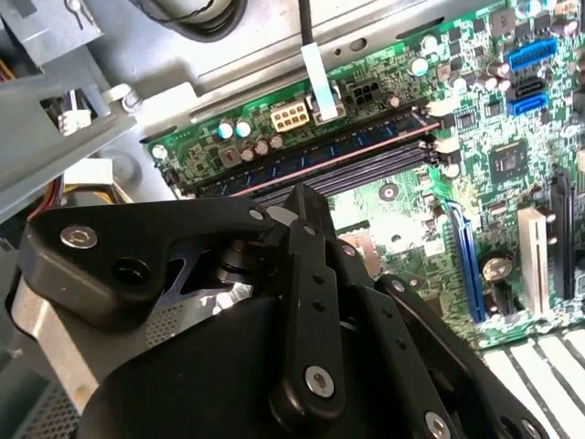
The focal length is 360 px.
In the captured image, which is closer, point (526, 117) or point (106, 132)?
point (106, 132)

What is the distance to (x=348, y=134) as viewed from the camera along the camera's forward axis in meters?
0.20

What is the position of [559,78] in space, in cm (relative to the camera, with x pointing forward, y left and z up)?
(19.2, -14.4, 7.5)

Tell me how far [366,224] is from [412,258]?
0.145 feet

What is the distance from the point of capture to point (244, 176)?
20.4 cm

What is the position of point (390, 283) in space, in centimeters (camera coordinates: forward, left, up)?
(11.6, -3.2, -2.1)

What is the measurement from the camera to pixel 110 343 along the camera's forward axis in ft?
0.21

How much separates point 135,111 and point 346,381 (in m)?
0.19

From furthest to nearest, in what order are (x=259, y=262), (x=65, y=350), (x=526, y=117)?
1. (x=526, y=117)
2. (x=259, y=262)
3. (x=65, y=350)

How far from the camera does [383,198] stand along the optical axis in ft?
0.74

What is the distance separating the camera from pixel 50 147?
0.14 m

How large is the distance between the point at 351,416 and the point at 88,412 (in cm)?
4.4

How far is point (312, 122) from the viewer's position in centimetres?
20.1

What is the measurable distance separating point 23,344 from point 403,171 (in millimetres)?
190

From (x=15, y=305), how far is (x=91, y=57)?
0.543 ft

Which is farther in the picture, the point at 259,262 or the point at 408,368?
the point at 259,262

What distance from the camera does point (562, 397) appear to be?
24.5 centimetres

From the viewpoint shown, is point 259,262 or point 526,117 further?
point 526,117

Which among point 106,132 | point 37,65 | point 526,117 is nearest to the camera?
point 37,65

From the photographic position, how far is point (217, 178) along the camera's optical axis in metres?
0.21

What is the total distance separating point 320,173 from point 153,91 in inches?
4.24

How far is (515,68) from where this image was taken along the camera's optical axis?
18.5 cm

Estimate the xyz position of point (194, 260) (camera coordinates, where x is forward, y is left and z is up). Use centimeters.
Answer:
(10.0, 2.7, -1.1)
